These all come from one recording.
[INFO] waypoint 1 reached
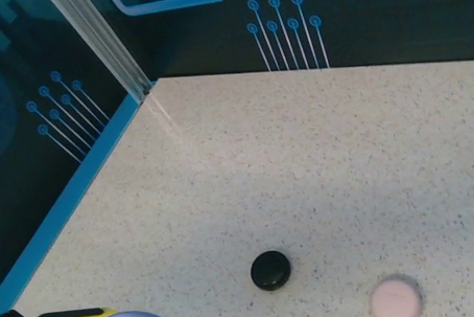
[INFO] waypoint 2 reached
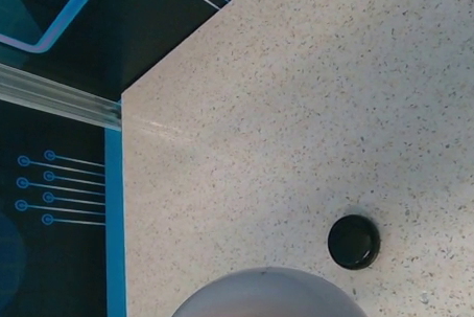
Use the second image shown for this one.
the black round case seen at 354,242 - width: 4.8 cm.
